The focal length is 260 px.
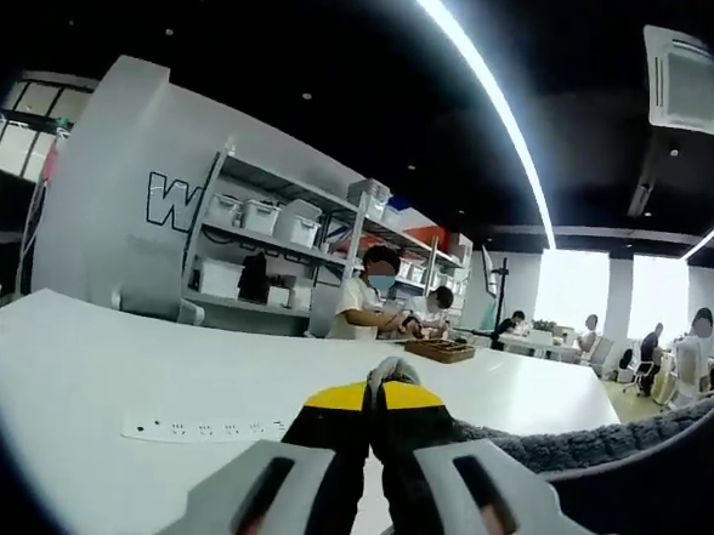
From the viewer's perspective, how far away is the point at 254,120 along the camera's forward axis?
2336 millimetres

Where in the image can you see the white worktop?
(88, 364)

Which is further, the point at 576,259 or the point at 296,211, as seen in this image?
the point at 576,259

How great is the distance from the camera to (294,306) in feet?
8.003

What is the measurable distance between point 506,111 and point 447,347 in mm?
1784

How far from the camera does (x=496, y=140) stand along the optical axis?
7.498 feet

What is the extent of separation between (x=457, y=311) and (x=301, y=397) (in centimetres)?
472.3

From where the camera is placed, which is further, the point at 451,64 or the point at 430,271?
the point at 430,271

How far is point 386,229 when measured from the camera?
3075 millimetres

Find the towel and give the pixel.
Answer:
(561, 443)

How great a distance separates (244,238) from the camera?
233.8 cm

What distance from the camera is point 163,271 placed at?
134.0 centimetres

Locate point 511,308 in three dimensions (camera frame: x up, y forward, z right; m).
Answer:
(-0.943, 5.031, 3.506)

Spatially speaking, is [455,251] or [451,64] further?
[455,251]

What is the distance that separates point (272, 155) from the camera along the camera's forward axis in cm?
254.5

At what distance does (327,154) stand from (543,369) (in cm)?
319.3

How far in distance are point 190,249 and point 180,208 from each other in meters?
0.742

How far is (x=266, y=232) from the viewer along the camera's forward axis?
1.958 metres

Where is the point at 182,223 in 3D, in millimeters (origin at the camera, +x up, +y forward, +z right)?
(406, 1976, -1634)
